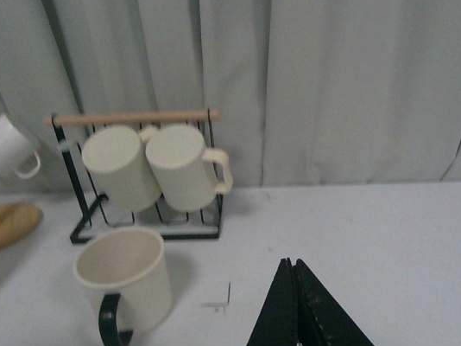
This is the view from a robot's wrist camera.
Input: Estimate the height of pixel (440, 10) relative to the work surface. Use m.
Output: Its height is 0.296 metres.
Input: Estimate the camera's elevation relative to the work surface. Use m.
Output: It's 0.335 metres up.
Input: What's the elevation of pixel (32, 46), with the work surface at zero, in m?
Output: It's 0.264 metres up.
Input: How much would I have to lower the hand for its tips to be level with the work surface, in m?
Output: The drop is 0.264 metres.
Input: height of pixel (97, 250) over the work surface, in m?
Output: Its height is 0.076 metres.
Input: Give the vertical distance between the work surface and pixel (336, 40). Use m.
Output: It's 0.260 metres up.
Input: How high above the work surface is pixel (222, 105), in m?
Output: Its height is 0.170 metres.
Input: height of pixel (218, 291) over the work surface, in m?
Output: It's 0.000 metres up.
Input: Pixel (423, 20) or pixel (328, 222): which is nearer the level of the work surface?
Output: Pixel (328, 222) is lower.
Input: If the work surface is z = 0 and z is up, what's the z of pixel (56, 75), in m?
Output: It's 0.223 metres up.
